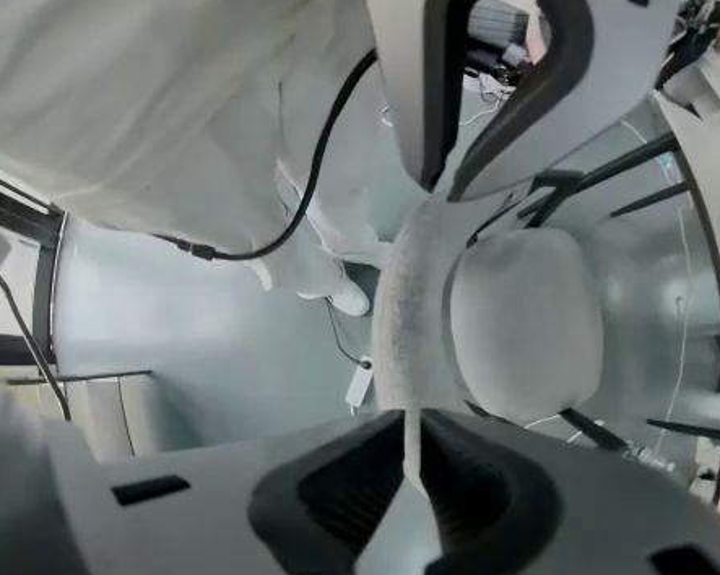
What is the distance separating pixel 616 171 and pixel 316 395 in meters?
1.289

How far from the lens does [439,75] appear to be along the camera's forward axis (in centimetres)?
5.7

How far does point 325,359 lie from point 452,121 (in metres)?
0.948

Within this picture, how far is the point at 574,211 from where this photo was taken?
0.951 meters

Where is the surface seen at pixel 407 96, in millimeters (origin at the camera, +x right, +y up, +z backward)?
(12, 62, -67)

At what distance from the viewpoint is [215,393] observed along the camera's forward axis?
0.982 m

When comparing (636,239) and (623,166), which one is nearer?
(623,166)

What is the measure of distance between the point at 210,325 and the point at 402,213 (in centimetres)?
96.3

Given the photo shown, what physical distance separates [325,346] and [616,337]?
143.8cm

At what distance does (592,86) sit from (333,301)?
0.924 metres

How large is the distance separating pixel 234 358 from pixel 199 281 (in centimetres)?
39.3

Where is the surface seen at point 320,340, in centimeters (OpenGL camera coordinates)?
(-15.4, -20.4, -95.9)

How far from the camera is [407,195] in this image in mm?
1015

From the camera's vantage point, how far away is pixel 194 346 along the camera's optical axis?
3.393 ft

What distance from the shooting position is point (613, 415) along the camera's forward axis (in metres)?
0.752

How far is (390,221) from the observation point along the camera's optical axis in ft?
3.301

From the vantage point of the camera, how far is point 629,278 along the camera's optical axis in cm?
83.7

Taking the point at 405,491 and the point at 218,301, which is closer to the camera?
the point at 405,491

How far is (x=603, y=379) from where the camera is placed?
0.803 meters

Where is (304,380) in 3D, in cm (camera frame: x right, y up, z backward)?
(-22.3, -36.1, -94.0)

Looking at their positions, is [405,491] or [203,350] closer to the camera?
[405,491]
